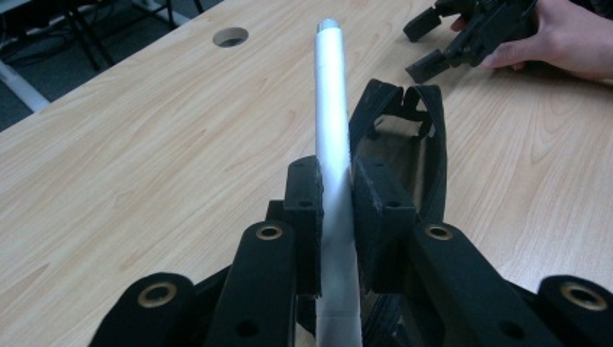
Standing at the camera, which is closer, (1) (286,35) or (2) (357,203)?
(2) (357,203)

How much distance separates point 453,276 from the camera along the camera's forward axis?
0.059 meters

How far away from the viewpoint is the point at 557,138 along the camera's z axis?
294 millimetres

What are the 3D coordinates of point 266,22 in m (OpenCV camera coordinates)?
(-0.057, -0.216, 0.446)

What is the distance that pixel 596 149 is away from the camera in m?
0.284

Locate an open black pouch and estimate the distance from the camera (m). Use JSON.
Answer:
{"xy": [405, 136], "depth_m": 0.305}

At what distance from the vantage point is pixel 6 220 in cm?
28.0

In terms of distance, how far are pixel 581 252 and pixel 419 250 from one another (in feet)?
0.810

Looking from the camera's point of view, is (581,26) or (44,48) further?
(44,48)

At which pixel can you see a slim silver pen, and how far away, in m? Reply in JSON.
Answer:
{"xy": [333, 136], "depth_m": 0.110}

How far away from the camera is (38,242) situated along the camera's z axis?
26.5 centimetres

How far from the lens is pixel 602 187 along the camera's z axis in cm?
26.2

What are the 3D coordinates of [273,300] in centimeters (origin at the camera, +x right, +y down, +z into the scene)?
(-0.6, 2.2, 5.5)

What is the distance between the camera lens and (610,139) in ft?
0.950

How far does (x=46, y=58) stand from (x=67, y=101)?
153.2cm

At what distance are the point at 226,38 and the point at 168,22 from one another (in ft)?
4.420

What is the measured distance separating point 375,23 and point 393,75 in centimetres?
11.4

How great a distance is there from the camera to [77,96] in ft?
1.239

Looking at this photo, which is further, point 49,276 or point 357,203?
point 49,276

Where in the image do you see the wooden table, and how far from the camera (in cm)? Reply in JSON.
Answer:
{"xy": [143, 158], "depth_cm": 31.2}
